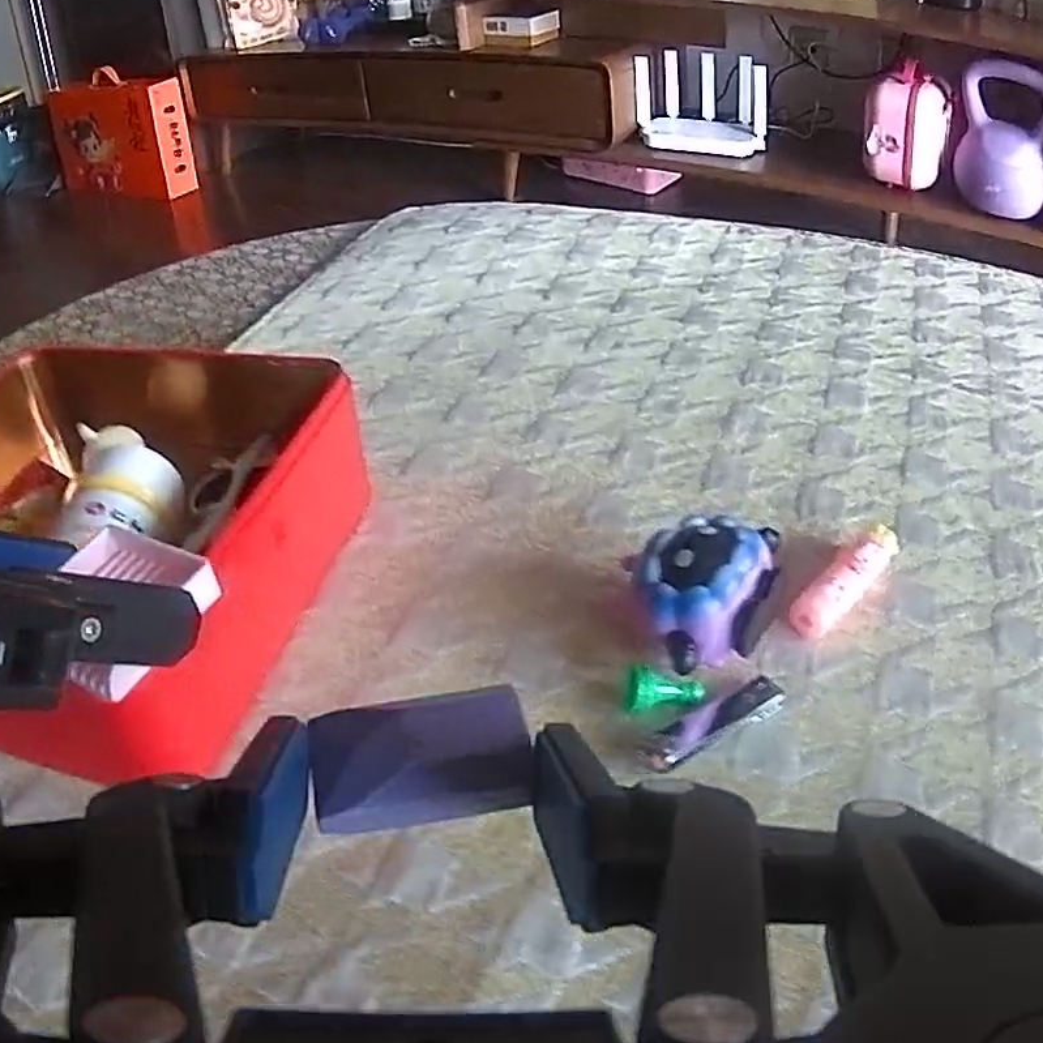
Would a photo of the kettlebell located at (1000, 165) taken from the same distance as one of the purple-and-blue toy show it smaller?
No.
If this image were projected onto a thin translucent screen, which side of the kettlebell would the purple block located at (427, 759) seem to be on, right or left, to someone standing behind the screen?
Right.
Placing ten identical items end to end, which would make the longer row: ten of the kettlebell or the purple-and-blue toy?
The kettlebell.
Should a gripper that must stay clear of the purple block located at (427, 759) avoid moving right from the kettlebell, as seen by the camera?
No.
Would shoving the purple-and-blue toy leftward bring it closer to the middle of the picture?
Yes.
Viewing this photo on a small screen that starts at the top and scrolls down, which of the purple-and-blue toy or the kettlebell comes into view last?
The purple-and-blue toy.
